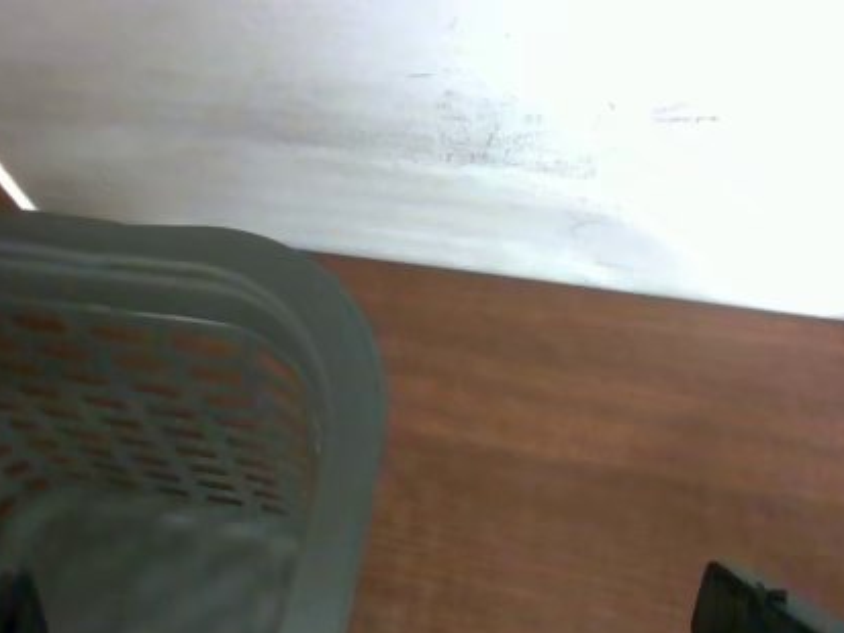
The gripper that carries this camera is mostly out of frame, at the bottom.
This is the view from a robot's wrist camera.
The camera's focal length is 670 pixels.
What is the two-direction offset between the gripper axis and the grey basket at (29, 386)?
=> 17.1 centimetres left, 8.0 centimetres down
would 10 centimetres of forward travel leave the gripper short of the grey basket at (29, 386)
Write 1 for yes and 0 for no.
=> 1
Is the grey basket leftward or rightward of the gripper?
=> left
